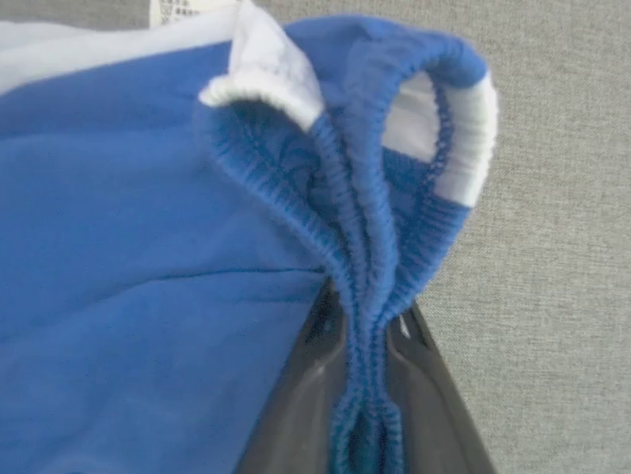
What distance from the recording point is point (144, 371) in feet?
0.398

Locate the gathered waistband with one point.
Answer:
[389,204]

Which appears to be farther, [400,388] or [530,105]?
[530,105]

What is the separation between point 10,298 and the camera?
12.4 centimetres

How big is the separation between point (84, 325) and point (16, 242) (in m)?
0.032

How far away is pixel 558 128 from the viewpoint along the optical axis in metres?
0.139

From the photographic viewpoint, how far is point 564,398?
0.136m

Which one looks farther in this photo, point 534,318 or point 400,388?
point 534,318

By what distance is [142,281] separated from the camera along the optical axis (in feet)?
0.402

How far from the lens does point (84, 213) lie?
0.397 ft

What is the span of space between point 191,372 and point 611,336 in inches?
5.87

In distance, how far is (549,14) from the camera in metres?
0.143

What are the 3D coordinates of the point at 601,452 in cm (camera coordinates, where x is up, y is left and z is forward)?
(-8.3, -11.0, 13.7)

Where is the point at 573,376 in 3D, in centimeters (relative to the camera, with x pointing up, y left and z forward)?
(-5.2, -9.6, 13.6)

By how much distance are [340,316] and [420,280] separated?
0.067 ft

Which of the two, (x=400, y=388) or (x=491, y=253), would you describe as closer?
(x=400, y=388)

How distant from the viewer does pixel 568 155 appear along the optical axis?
13.9 centimetres

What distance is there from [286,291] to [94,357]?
0.206 ft
